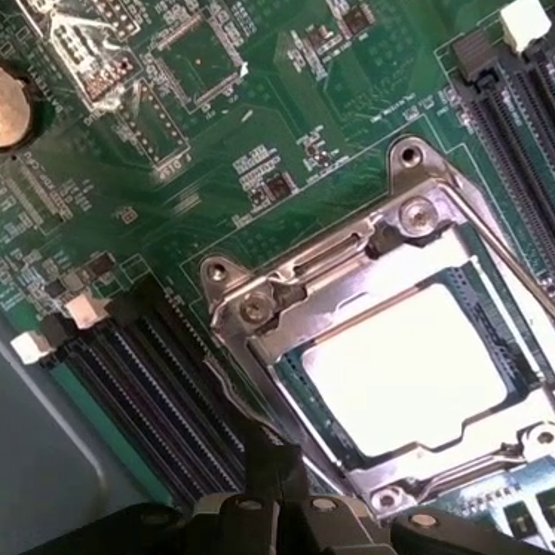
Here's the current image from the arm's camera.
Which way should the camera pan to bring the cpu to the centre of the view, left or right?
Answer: right
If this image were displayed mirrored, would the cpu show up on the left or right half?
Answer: left
